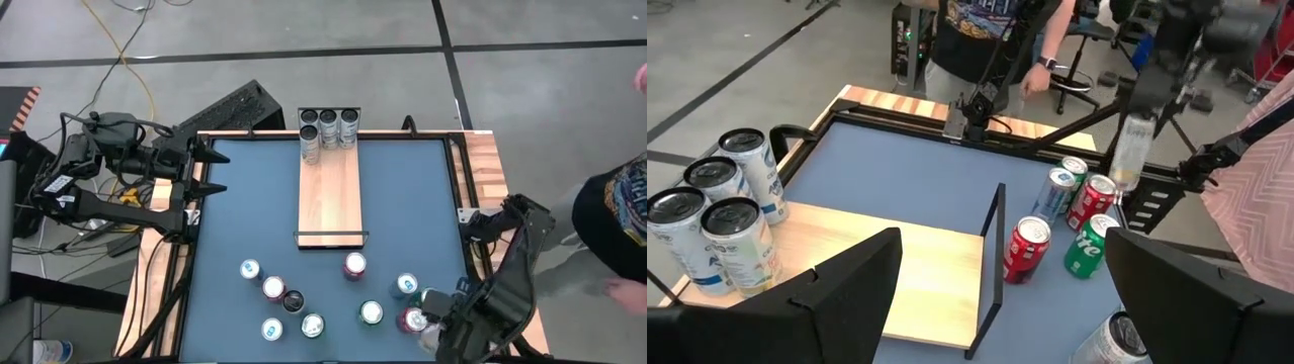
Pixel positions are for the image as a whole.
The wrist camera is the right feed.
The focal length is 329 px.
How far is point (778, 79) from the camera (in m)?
2.326
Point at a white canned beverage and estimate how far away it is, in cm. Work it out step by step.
Pixel: (1130, 151)
Edge pixels: (1116, 146), (1147, 157)
Size in pixels = sqrt((1147 - 1116)^2 + (157 - 146)^2) = 33 px
Real size: about 5.8 cm
Distance from the camera = focal length * real size / size in pixels = 329 * 5.8 / 33 = 57.8 cm
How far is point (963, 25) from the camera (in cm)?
94.5
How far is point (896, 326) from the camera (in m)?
0.458
